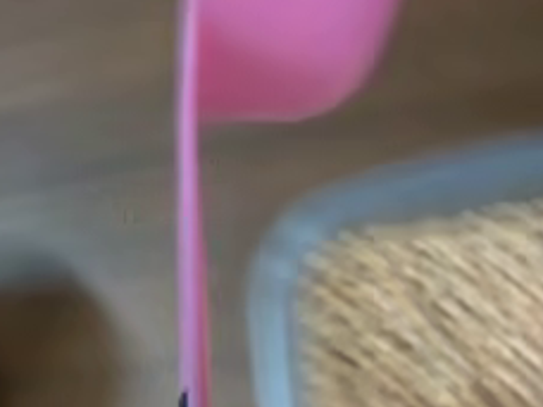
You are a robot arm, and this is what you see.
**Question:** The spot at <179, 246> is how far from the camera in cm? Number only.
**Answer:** 36

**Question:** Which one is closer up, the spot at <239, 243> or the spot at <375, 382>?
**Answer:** spot at <375, 382>

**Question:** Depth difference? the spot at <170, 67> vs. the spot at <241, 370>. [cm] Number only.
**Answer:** 6

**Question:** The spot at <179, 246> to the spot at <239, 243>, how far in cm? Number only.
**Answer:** 3

